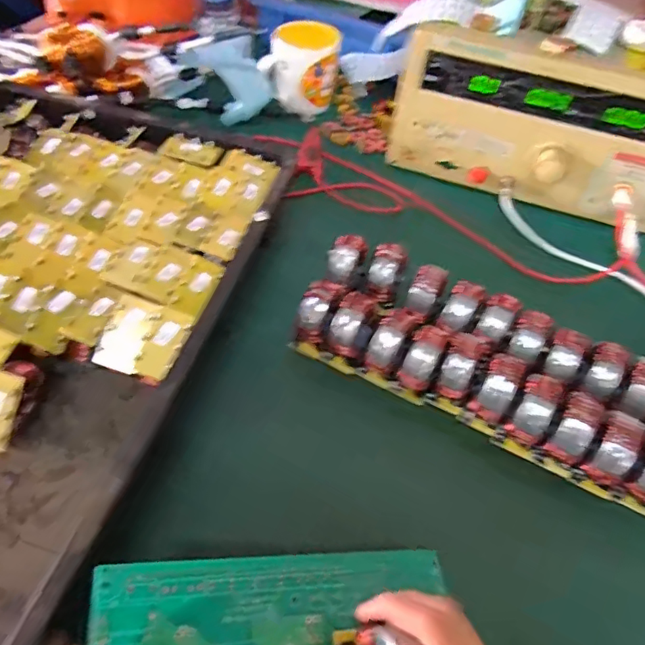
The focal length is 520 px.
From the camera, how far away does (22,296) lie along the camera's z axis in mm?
428

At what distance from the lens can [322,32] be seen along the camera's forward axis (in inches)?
27.56

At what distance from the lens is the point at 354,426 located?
1.743 ft

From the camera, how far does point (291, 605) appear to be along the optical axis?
315 mm

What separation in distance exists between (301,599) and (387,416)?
0.236 m

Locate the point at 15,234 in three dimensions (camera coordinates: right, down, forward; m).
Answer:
(-0.275, -0.079, 0.469)

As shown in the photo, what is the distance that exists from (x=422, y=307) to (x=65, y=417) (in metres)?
0.318

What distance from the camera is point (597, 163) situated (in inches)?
22.27

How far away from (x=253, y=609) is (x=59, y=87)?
25.29 inches

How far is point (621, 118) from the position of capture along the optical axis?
53.3 centimetres

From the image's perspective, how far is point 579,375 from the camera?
17.21 inches

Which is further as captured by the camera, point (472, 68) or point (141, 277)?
point (472, 68)

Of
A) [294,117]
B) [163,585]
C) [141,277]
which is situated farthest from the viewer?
[294,117]

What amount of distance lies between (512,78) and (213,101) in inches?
15.26

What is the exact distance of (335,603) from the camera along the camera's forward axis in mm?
328

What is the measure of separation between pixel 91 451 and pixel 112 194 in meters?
0.249

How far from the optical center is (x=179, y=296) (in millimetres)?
442

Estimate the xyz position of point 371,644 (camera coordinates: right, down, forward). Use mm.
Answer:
(28, 182, 295)

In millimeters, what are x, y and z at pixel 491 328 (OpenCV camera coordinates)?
(147, 5, 457)

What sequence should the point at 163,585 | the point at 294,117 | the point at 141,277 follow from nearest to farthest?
the point at 163,585 → the point at 141,277 → the point at 294,117

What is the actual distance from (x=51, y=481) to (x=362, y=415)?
0.924 ft

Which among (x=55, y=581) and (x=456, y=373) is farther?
(x=456, y=373)
